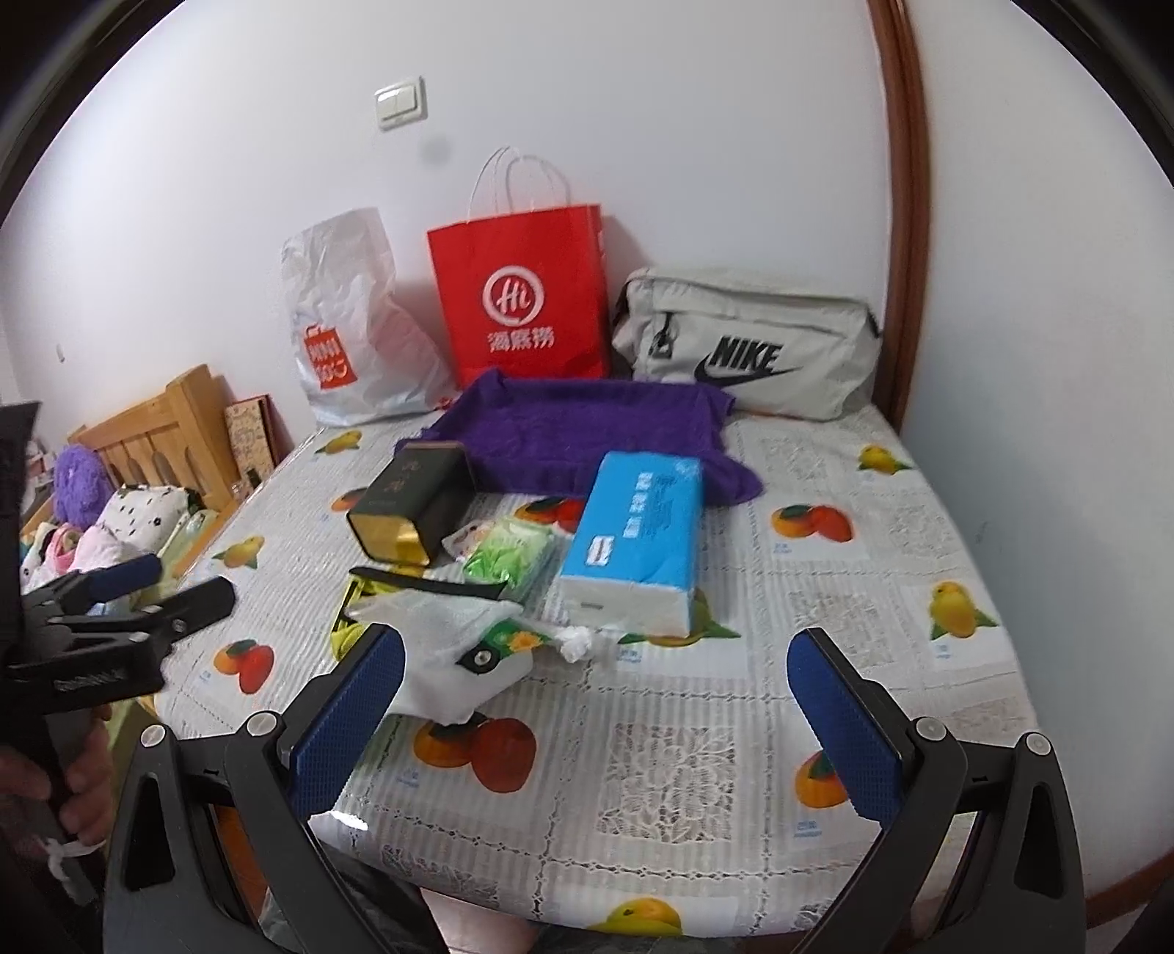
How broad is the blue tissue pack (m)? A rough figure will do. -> About 0.09 m, judging by the image.
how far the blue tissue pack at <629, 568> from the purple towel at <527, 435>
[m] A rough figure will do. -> Best guess: 0.31 m.
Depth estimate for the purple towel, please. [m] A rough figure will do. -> Its depth is about 0.56 m.
